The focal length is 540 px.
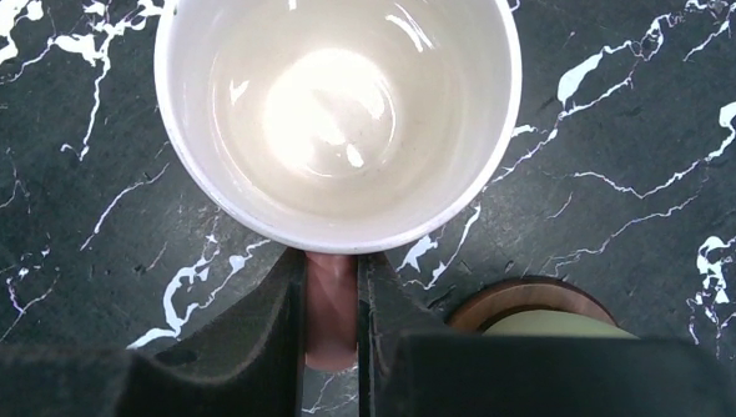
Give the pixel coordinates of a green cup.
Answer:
(558,323)

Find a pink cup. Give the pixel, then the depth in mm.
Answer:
(337, 69), 147 mm

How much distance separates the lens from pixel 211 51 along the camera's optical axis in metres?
0.13

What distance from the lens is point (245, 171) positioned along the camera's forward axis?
133mm

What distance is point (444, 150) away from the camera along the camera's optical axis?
0.14 metres

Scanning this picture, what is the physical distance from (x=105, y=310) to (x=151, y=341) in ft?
0.08

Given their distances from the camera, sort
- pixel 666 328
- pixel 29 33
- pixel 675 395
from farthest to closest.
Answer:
pixel 666 328, pixel 29 33, pixel 675 395

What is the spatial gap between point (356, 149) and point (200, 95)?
45 millimetres

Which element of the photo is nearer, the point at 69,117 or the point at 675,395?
the point at 675,395

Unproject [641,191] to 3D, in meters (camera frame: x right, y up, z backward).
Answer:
(0.120, 0.008, -0.238)

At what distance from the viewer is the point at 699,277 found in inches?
9.59

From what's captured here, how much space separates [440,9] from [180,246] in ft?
0.52

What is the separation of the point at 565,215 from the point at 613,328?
5.7cm

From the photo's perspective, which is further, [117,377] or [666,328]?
[666,328]

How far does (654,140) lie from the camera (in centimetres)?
23.6

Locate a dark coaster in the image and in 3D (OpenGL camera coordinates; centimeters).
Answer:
(499, 297), at (5.6, -3.8, -23.4)

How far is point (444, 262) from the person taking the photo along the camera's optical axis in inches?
9.40

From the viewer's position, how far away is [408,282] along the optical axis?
0.24 meters

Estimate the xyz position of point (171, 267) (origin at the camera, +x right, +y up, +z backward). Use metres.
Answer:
(-0.086, -0.026, -0.235)

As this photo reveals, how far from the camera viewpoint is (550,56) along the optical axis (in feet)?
0.75
